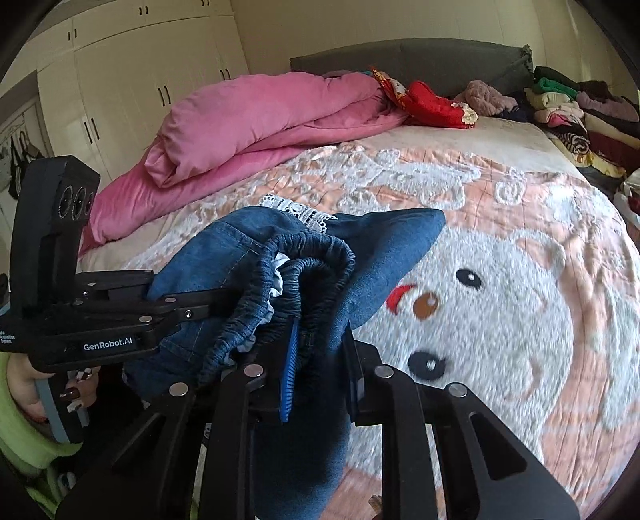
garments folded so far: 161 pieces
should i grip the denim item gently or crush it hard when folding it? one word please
gently
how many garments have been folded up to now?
161 pieces have been folded so far.
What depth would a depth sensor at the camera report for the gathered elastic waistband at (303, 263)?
Somewhere near 135 mm.
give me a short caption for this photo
gripper folding denim on a bed
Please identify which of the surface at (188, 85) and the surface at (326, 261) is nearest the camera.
Closer: the surface at (326, 261)
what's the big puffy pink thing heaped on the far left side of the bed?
it looks like a bunched-up pink comforter or blanket.
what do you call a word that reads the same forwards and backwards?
it's called a palindrome.
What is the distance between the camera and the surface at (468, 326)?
Approximately 178 mm.
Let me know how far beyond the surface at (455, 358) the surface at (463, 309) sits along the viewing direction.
That's about 34 mm.
